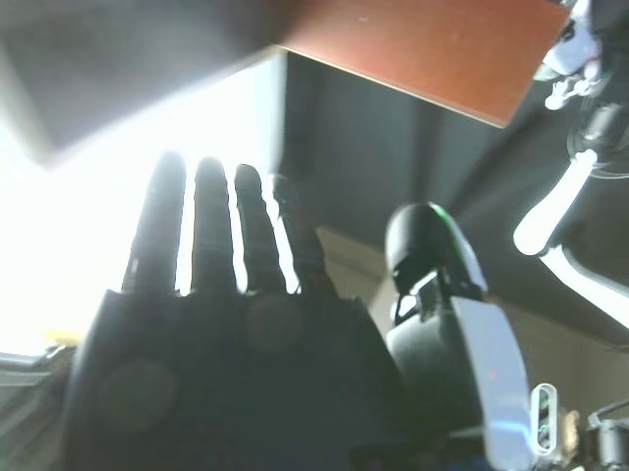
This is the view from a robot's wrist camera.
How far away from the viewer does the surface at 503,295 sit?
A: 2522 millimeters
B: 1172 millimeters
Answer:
B
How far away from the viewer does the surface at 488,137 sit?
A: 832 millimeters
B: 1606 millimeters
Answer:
A
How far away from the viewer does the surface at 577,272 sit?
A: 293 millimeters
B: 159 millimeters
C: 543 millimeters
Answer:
C
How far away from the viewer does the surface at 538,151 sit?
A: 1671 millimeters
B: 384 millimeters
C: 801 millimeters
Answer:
C
